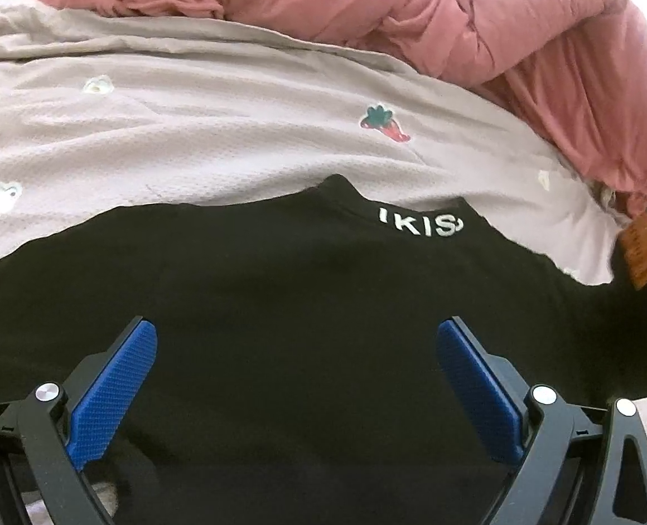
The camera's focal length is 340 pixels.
Less than 32 cm from the camera: is that where the black shirt near column 294, row 295 is? -> yes
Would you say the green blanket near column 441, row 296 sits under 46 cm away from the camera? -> I don't see a green blanket.
Which is nearest the camera out of the beige strawberry-print blanket near column 127, row 124 and the spot at column 220, row 469? -> It's the spot at column 220, row 469.
What's the depth to the spot at column 360, row 272? -> 22.4 cm from the camera.
closer to camera: the spot at column 198, row 163 or the spot at column 462, row 205? -> The nearer one is the spot at column 198, row 163.
